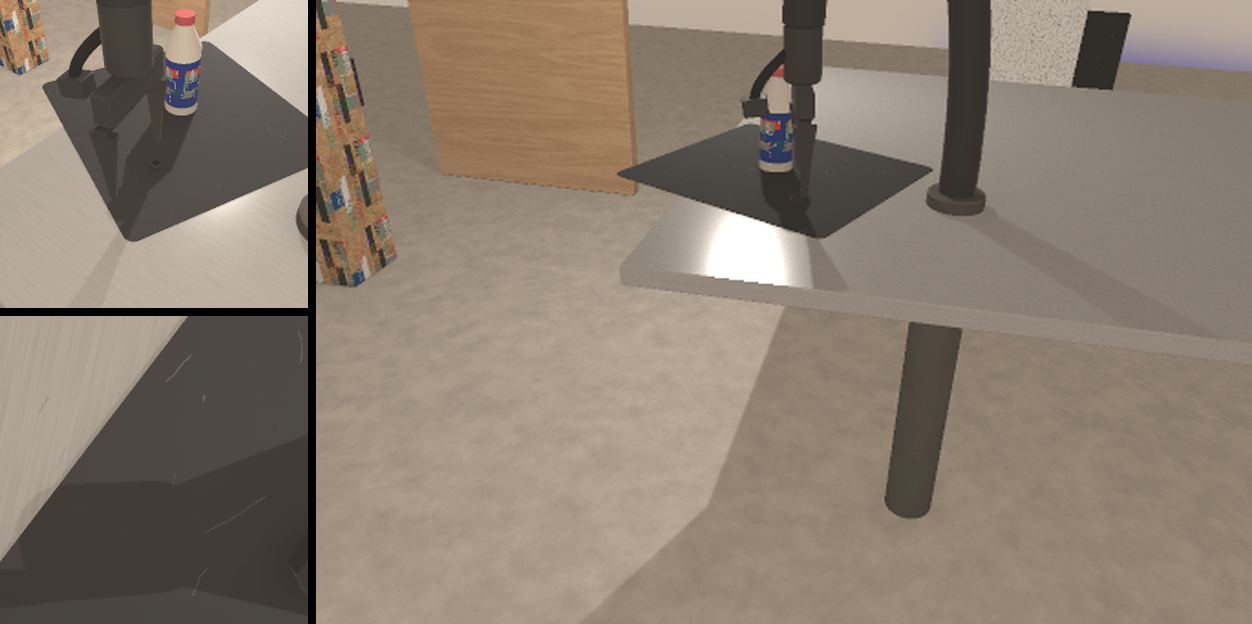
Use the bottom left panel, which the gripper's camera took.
The spot at x=192, y=342 has a depth from the camera of 143 mm.
The depth of the spot at x=43, y=530 is 156 mm.
Measured in 3D, the distance from the spot at x=43, y=530 to the spot at x=192, y=342 is 85 mm.
